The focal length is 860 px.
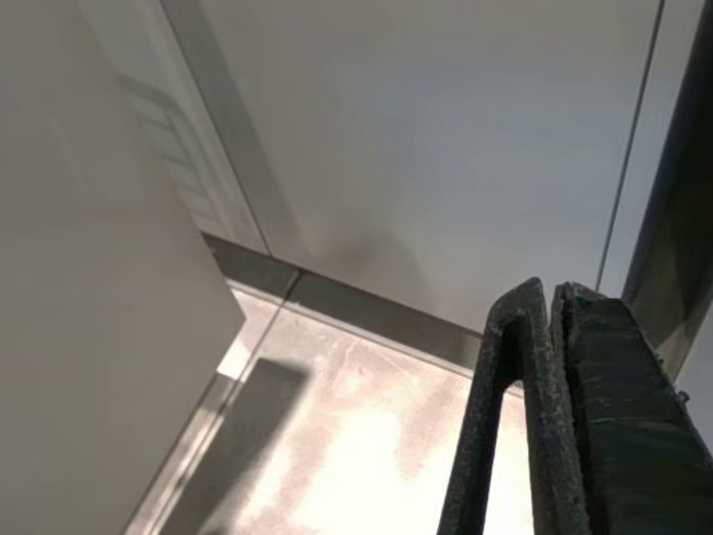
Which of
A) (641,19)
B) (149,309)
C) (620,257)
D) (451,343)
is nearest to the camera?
(641,19)

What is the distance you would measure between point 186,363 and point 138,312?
0.370 feet

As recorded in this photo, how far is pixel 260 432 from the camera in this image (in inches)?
34.71

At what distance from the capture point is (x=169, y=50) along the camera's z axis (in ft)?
2.062

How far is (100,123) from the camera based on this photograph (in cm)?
57.3

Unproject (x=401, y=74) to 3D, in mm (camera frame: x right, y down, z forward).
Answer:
(28, -113, 518)

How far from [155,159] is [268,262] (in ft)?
1.114

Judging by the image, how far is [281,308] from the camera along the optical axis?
0.944 metres

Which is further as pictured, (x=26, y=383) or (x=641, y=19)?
(x=26, y=383)

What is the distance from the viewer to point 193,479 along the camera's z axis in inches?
34.31

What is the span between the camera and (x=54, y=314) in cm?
59.1

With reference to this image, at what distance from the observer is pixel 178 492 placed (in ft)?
2.845

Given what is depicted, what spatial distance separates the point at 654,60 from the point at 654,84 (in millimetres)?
16

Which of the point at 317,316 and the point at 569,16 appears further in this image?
the point at 317,316

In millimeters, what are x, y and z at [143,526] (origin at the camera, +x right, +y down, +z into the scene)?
(-206, 254, 856)

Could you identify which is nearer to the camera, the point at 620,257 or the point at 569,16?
the point at 569,16

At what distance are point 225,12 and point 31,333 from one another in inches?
9.26

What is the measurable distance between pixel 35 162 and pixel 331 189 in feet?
0.735

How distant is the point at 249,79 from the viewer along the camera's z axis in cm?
61.1

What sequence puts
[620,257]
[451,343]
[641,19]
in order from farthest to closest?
[451,343] > [620,257] > [641,19]

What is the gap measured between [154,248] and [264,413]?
274 mm

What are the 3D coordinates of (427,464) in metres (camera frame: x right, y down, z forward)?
(0.069, 0.196, 0.838)

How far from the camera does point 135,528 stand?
2.809 feet
